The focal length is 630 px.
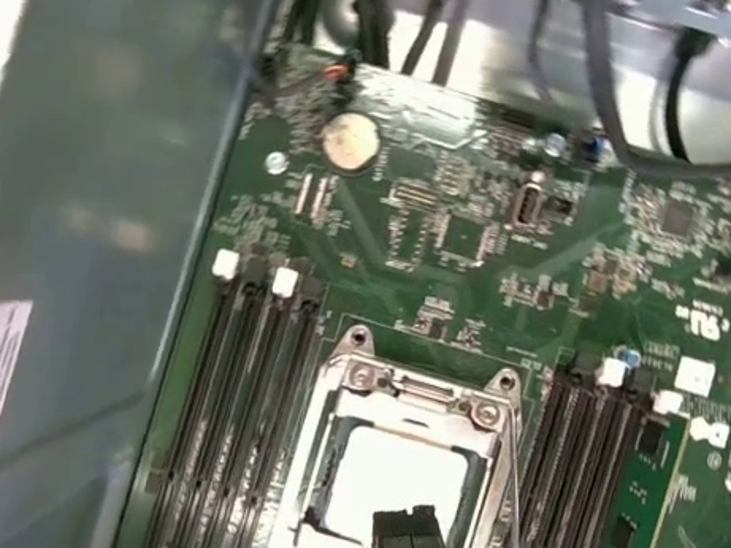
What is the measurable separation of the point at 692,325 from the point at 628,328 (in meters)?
0.024

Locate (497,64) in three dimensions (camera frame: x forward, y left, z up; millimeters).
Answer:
(244, -51, 81)

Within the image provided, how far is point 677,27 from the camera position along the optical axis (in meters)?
0.242

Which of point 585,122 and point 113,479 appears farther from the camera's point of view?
point 585,122

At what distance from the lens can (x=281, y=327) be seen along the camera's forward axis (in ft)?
0.729

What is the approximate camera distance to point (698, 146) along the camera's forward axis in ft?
0.797

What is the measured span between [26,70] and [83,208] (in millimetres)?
39

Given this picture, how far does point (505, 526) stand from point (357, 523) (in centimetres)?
5.3

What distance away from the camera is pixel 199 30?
17.2 cm

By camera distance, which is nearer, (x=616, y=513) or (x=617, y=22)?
(x=616, y=513)

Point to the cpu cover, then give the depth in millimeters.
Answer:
[416, 387], 220 millimeters

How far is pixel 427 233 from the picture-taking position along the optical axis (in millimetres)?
228

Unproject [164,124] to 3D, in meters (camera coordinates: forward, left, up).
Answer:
(0.167, 0.053, 0.039)

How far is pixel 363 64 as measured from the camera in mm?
230

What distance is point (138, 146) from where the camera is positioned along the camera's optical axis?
0.155 metres

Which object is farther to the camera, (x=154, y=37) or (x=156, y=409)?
(x=156, y=409)

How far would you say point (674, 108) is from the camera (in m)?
0.233

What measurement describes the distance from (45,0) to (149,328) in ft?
0.387
